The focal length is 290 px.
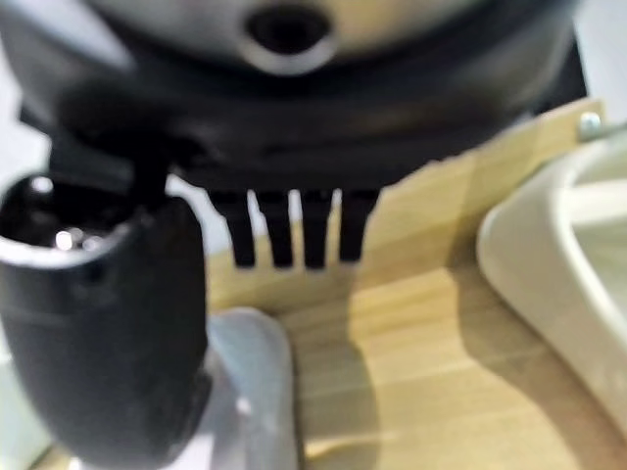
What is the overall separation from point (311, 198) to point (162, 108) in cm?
6.3

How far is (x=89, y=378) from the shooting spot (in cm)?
6.8

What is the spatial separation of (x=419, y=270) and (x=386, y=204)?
5.4 centimetres

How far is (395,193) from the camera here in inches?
8.03

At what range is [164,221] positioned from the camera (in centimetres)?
6.8

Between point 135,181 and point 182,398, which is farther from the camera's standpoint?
point 182,398

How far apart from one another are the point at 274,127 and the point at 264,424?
12.8 centimetres

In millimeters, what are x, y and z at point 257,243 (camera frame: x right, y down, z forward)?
(-48, 1, 246)

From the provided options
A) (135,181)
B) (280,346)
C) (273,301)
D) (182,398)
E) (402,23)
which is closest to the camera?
(402,23)

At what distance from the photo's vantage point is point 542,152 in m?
0.173

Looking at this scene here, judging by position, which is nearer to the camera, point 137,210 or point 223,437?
point 137,210

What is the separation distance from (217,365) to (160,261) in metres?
0.085

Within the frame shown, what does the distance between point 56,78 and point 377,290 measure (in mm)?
202

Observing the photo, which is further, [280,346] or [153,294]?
[280,346]

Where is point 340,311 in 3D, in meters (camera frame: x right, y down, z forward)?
(0.019, 0.051, 0.216)

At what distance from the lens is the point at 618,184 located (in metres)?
0.110

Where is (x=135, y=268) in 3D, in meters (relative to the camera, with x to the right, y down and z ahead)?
(-0.038, 0.006, 0.063)

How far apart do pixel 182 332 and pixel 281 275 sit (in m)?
0.168

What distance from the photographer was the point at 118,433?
0.080 m

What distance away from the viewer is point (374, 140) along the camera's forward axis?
5.5cm

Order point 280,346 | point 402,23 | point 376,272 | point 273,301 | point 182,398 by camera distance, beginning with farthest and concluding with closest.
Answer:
point 273,301 > point 376,272 > point 280,346 > point 182,398 > point 402,23

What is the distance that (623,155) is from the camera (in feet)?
0.357

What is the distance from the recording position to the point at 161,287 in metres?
0.071
